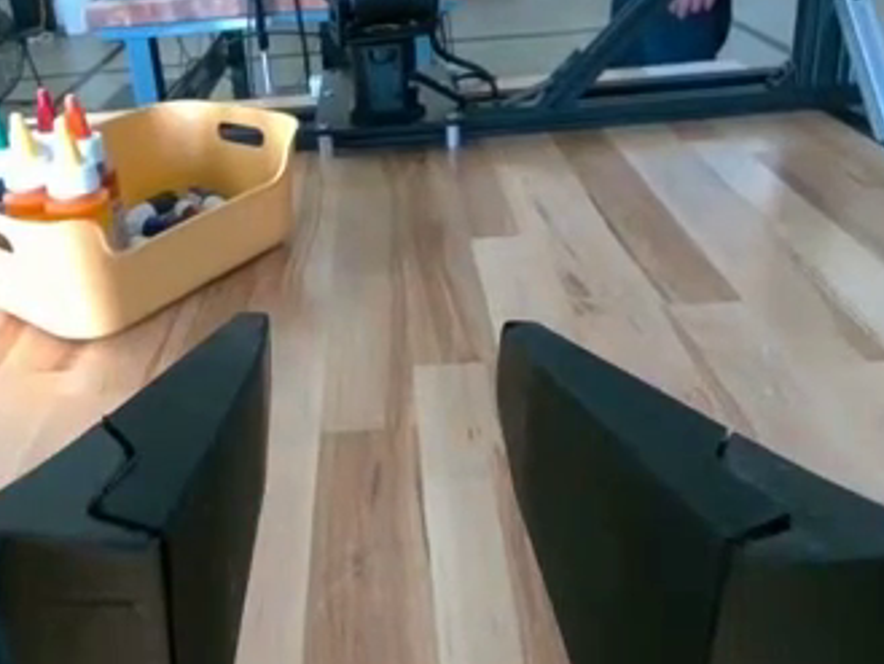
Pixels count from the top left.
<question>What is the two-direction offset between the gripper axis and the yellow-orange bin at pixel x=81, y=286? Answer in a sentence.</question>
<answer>The gripper should go 14.0 centimeters to the left and 14.1 centimeters down.</answer>
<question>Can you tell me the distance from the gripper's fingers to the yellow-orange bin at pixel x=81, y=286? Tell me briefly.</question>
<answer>That's about 38.2 centimeters.</answer>
